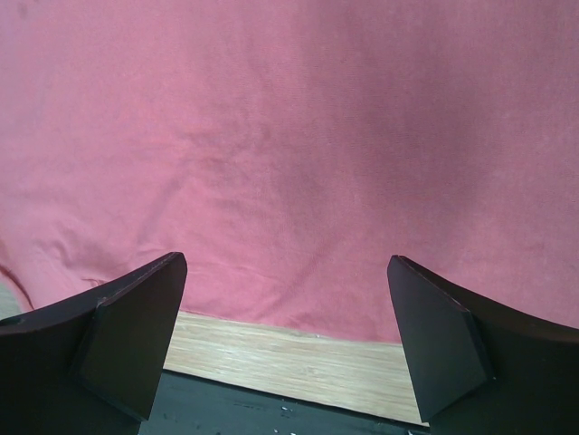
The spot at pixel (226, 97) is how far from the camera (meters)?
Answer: 0.214m
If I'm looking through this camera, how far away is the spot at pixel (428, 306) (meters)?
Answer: 0.106m
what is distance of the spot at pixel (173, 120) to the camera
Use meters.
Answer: 0.238m
